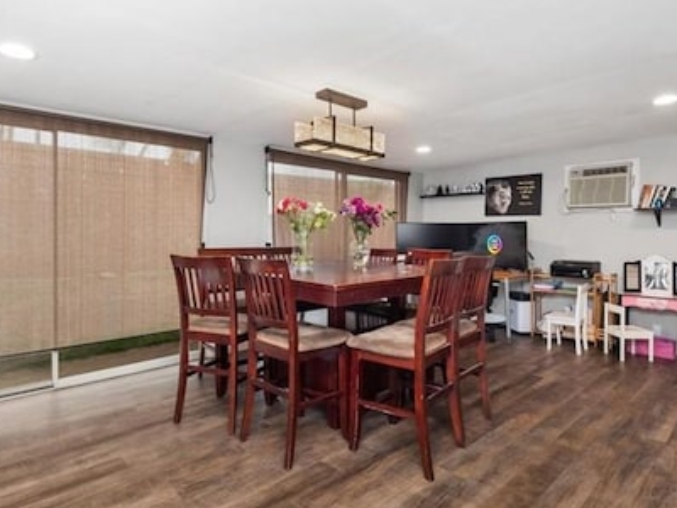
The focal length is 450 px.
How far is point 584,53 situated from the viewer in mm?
2316

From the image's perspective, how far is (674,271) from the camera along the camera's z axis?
14.0 ft

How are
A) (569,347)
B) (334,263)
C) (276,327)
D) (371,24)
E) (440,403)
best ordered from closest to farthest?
(371,24) < (276,327) < (440,403) < (334,263) < (569,347)

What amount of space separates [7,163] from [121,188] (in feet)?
2.48

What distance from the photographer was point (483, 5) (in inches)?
72.2

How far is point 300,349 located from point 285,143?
109 inches

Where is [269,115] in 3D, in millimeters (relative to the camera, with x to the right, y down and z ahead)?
(-539, -1086, 3548)

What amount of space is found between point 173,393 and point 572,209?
175 inches

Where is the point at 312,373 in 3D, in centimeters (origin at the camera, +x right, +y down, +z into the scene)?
(-17, 76, 291)

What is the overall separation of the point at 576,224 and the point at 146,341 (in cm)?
459

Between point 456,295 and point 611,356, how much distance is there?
282 centimetres

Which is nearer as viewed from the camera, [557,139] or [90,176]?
[90,176]

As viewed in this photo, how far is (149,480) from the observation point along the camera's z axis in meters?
2.13

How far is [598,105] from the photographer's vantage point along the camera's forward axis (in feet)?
10.8

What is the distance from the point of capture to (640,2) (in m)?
1.80

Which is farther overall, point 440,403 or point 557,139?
point 557,139

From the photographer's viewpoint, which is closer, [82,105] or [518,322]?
[82,105]

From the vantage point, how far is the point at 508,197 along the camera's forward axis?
5.59 metres

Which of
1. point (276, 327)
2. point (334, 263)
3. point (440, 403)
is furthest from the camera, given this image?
point (334, 263)

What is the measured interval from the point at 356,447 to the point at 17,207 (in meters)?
2.81

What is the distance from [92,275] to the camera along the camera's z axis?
3.55 metres

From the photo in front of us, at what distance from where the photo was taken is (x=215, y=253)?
370 cm

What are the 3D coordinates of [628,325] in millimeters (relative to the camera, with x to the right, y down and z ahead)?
(2813, 695, 4403)
